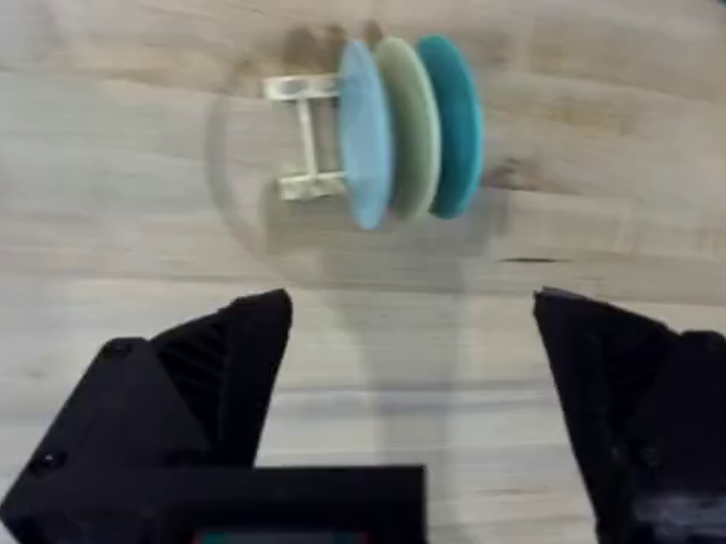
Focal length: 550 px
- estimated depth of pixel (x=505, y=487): 51.4 cm
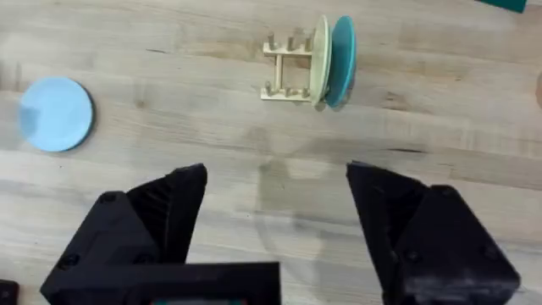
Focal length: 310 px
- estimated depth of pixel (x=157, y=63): 47.5 cm
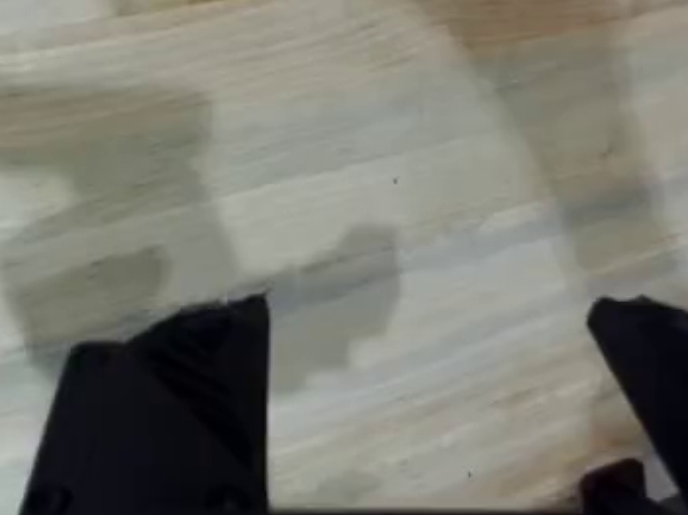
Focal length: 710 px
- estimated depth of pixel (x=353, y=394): 39.4 cm
